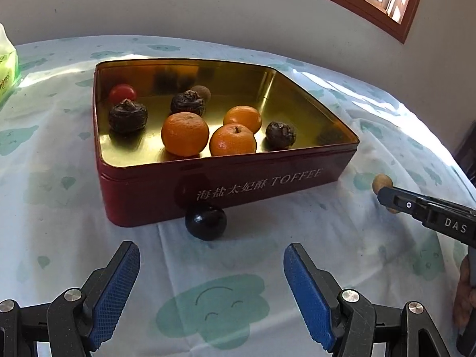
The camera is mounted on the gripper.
Compared to the dark plum, which way vertically is the cherry tomato seen at 122,93 in the image, down or up?
Options: up | down
up
With respect to the brown longan, does the red toffee tin seen at 230,189 appear down or up in the frame?
Options: up | down
down
Is the dark plum too wide for a parallel gripper with a 10 mm stroke?
Options: Yes | No
Yes
The brown longan stays where it is. Does the cherry tomato seen at 122,93 need to be moved left or right to reach it?
Options: left | right
right
In image coordinates, is the cherry tomato seen at 122,93 located right or left of the dark plum?
Options: left | right
left
